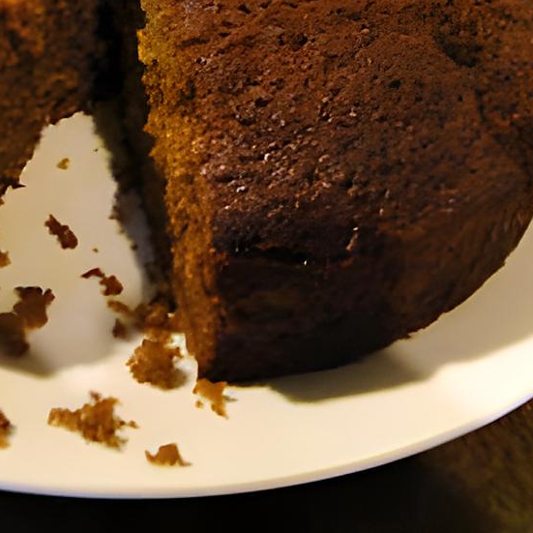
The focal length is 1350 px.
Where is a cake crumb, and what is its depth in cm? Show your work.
Location: (94, 422)
Edges: (49, 412), (136, 428)
Apparent size = sqrt((136 - 49)^2 + (428 - 412)^2) = 88 px
Physical size ≈ 1.9 cm
Depth = focal length * physical size / apparent size = 1350 * 1.9 / 88 = 29.1 cm
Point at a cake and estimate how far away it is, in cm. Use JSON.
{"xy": [152, 2], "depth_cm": 34.8}
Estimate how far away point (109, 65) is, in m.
0.410
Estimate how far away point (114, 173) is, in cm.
39.5
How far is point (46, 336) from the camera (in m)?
0.329
